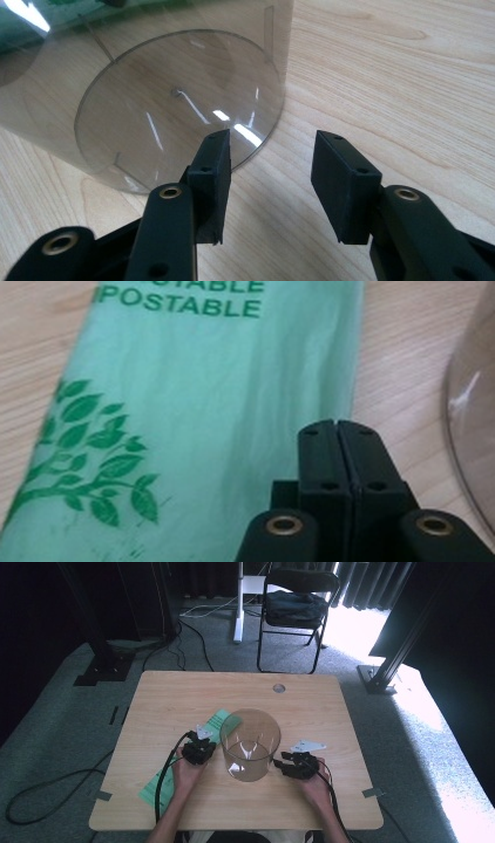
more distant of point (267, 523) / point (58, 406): Point (58, 406).
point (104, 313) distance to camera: 0.165 meters.
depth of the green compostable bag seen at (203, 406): 0.142 meters.
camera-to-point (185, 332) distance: 0.158 meters.
